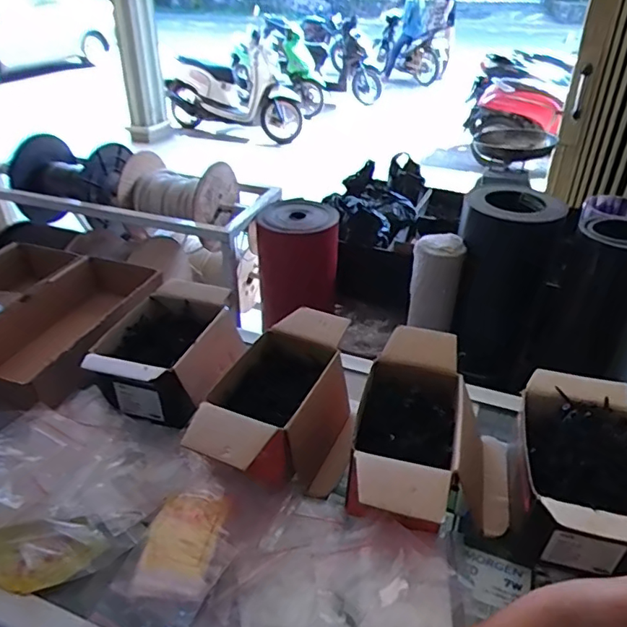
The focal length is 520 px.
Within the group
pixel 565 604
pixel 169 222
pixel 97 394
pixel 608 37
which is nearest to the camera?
pixel 565 604

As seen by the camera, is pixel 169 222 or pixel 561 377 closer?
pixel 561 377

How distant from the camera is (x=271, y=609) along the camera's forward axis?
385 mm

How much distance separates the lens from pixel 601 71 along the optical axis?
1902 millimetres

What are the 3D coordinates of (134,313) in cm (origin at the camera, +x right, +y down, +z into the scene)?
(-20.2, 0.0, 59.1)

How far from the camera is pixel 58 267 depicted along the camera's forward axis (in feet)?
2.366

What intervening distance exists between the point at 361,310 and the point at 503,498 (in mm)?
1298

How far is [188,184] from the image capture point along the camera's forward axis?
5.442 feet

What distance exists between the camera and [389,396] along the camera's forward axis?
0.486 meters

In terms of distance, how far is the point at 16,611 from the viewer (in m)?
0.388

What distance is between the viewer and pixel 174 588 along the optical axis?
389 millimetres

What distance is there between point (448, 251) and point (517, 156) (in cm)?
57.8

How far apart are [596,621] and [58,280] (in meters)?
0.675

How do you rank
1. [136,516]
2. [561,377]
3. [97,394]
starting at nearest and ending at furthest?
[136,516] < [561,377] < [97,394]

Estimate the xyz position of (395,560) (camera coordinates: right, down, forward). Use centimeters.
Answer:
(6.2, 18.7, 39.7)

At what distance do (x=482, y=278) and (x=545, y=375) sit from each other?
916mm

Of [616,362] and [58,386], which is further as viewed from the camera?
[616,362]

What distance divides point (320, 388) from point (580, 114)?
1960 mm

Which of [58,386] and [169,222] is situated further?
[169,222]

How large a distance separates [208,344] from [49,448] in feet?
0.576

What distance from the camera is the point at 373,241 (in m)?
1.757

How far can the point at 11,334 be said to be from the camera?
0.639 m

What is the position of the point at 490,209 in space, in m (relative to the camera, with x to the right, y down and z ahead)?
(0.428, -0.253, 1.268)
